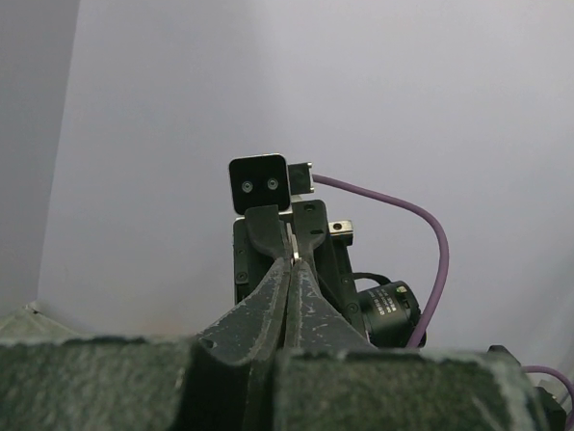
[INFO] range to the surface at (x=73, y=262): 88.1 centimetres
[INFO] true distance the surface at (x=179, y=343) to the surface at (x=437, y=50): 68.6 centimetres
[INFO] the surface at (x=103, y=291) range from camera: 88.0 centimetres
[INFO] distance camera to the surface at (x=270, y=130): 70.7 centimetres
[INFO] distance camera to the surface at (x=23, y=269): 86.5 centimetres
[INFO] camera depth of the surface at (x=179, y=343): 3.6 centimetres
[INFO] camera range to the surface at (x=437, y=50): 62.2 centimetres
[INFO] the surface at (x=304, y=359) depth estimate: 3.4 centimetres
